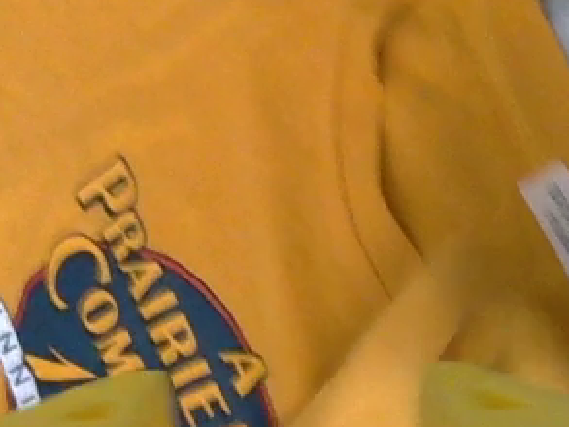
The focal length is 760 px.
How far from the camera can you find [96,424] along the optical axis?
7.9 cm

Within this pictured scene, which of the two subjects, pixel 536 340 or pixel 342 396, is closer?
pixel 536 340

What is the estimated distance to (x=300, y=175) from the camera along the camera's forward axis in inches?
10.82

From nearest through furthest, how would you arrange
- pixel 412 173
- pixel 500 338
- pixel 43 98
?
pixel 500 338 < pixel 412 173 < pixel 43 98

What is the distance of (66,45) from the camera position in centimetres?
32.8

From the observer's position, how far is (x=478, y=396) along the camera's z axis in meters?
0.084

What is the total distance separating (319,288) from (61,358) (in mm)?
146

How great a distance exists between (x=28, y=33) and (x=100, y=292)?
0.121 metres

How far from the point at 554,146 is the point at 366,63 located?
0.067 meters

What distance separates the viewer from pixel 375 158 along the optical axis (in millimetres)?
257

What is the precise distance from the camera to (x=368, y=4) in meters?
0.248

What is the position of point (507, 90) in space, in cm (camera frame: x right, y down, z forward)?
(6.9, -3.8, 23.1)

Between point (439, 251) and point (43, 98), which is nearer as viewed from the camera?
point (439, 251)

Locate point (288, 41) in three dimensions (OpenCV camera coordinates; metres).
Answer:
(0.001, -0.062, 0.269)

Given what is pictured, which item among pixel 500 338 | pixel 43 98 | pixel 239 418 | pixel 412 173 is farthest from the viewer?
pixel 43 98

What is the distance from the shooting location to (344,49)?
25.6 cm

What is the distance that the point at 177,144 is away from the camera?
304 millimetres

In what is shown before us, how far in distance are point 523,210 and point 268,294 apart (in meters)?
0.102

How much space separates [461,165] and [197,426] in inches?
6.19

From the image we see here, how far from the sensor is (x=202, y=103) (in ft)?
0.963

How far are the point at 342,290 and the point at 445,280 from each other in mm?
44

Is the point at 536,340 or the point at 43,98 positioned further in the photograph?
the point at 43,98

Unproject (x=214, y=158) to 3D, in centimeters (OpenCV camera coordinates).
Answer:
(-2.7, -2.2, 29.4)
